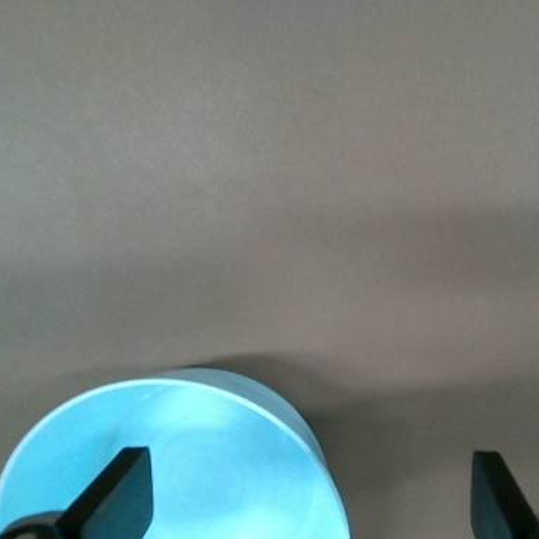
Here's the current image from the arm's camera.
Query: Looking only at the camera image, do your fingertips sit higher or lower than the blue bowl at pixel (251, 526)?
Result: higher
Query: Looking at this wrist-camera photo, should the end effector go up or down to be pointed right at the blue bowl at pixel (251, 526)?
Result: down
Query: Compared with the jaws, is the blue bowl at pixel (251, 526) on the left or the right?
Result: left
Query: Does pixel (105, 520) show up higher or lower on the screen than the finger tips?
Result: lower
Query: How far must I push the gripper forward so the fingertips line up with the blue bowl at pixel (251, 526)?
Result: 5.1 centimetres
